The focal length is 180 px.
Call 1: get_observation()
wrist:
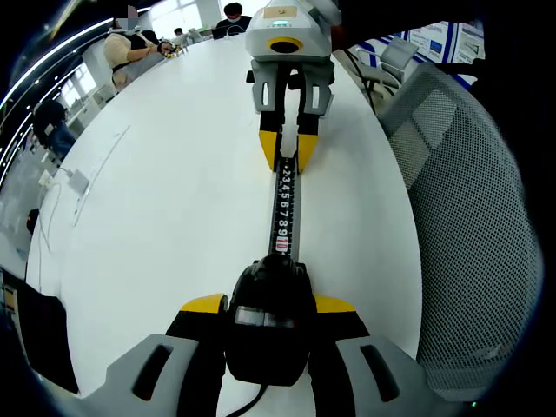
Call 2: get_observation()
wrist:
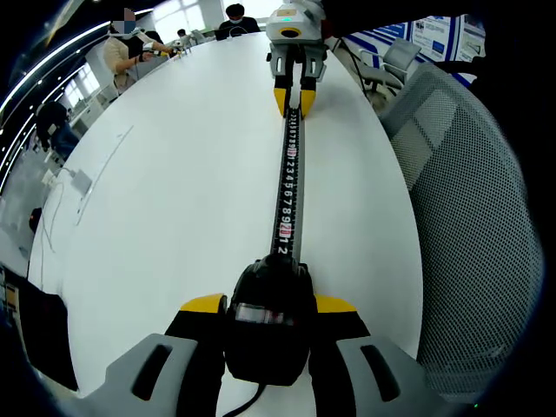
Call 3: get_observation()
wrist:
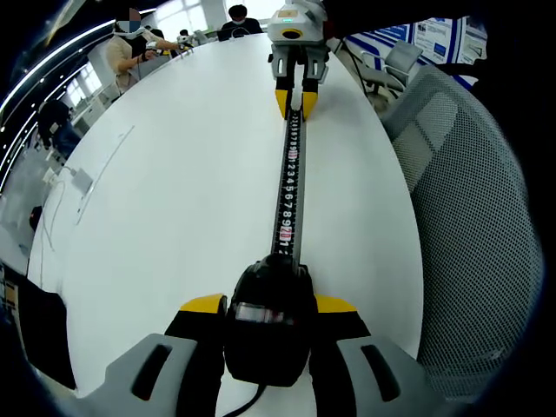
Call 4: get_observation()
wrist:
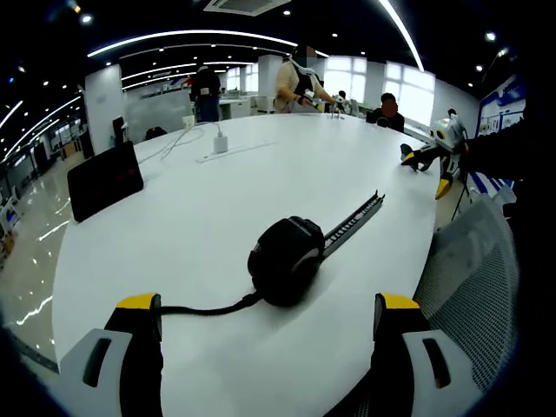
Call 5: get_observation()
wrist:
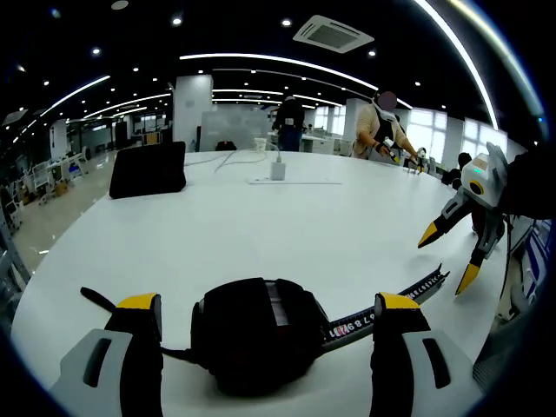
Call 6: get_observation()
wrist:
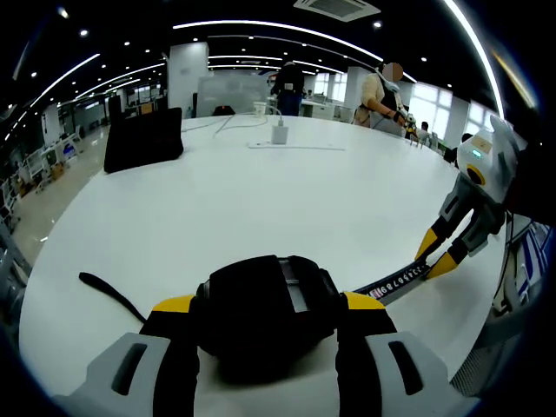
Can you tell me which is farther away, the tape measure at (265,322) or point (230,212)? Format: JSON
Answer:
{"answer": "point (230,212)"}
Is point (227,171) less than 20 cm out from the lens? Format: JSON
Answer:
{"answer": false}
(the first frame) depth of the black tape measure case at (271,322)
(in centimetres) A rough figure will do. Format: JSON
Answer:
{"answer_cm": 7}
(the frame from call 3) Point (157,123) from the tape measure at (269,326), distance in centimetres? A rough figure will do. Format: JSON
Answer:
{"answer_cm": 46}
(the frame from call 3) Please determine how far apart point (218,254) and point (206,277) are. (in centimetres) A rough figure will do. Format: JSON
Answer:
{"answer_cm": 3}
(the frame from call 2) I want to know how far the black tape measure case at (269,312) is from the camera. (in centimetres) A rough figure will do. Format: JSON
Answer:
{"answer_cm": 8}
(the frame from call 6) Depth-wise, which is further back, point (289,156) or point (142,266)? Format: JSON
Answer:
{"answer": "point (289,156)"}
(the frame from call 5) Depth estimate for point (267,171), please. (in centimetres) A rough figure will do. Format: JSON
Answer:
{"answer_cm": 64}
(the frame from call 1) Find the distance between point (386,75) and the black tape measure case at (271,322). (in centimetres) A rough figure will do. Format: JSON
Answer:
{"answer_cm": 199}
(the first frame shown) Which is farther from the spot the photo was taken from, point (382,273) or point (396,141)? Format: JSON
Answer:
{"answer": "point (396,141)"}
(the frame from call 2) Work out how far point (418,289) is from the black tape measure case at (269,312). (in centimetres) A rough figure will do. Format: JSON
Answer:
{"answer_cm": 18}
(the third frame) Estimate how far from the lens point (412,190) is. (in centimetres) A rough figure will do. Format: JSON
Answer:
{"answer_cm": 22}
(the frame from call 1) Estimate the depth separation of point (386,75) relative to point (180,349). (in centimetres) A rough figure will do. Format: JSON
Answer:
{"answer_cm": 106}
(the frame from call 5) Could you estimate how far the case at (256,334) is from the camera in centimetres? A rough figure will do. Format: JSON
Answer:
{"answer_cm": 7}
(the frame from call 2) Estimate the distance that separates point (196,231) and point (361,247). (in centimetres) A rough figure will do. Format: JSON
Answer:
{"answer_cm": 18}
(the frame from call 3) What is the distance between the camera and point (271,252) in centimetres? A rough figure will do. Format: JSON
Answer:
{"answer_cm": 18}
